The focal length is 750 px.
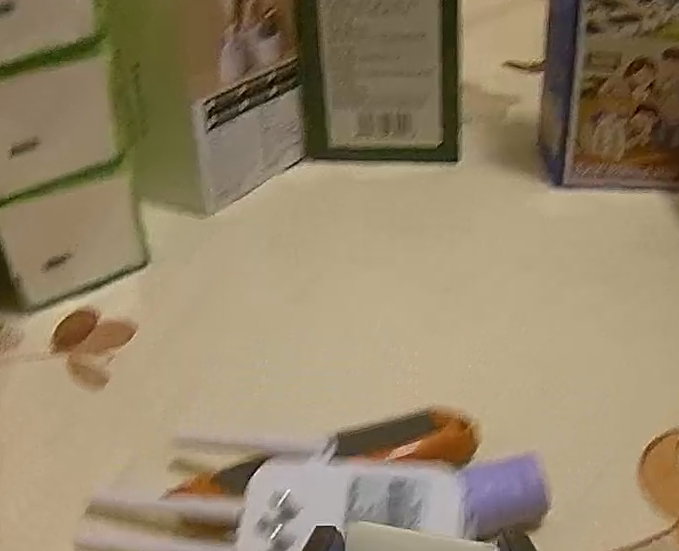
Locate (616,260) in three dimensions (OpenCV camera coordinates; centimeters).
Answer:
(18.7, -1.3, 48.4)

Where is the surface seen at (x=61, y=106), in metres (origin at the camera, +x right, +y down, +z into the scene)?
(-0.173, -0.107, 0.434)

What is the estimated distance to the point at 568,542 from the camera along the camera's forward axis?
298mm

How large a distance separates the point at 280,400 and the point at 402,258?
0.153m

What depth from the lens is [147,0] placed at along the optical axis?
0.494 meters

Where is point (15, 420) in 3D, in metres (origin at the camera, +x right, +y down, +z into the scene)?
(-0.187, 0.077, 0.392)

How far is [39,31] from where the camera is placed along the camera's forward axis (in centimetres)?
40.2

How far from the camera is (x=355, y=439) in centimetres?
33.8

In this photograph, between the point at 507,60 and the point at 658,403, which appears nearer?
the point at 658,403

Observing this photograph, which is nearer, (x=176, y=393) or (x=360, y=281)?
(x=176, y=393)

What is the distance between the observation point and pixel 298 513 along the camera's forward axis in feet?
0.902

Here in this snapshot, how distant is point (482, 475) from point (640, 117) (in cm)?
35.8

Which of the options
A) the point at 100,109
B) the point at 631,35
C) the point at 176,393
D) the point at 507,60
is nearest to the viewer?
the point at 176,393

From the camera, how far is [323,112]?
617mm

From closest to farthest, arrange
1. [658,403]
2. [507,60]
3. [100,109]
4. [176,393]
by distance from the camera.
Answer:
[658,403] < [176,393] < [100,109] < [507,60]

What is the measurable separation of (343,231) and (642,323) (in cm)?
22.0

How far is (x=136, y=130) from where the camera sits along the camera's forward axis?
56.9 centimetres

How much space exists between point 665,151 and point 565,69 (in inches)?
4.24

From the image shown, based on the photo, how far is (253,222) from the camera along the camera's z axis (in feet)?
1.835

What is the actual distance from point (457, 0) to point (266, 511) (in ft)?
1.390

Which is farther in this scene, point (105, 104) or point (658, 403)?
point (105, 104)

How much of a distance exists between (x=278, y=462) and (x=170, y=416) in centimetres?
11.8

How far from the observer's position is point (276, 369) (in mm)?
414
